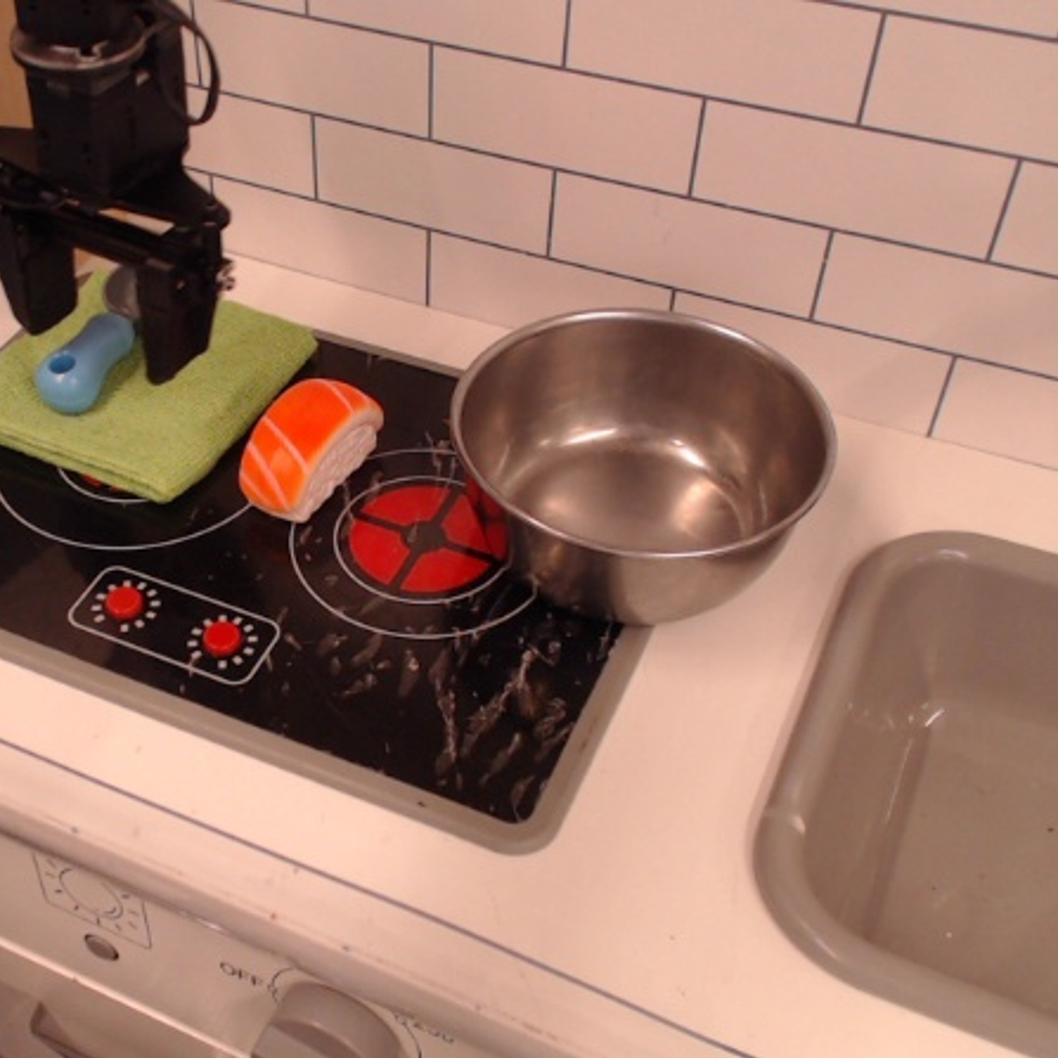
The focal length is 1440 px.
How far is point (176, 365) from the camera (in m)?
0.481
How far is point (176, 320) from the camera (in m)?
0.464
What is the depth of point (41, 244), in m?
0.494
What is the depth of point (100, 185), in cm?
44.7
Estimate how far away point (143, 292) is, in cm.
46.1
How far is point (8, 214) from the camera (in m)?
0.475
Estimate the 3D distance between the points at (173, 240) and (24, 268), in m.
0.067
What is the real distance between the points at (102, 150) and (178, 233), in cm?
3.5
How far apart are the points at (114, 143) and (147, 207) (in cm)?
2.1
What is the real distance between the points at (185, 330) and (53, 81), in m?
0.092
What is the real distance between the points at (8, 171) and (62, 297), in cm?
5.0
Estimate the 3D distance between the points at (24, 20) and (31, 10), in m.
0.004
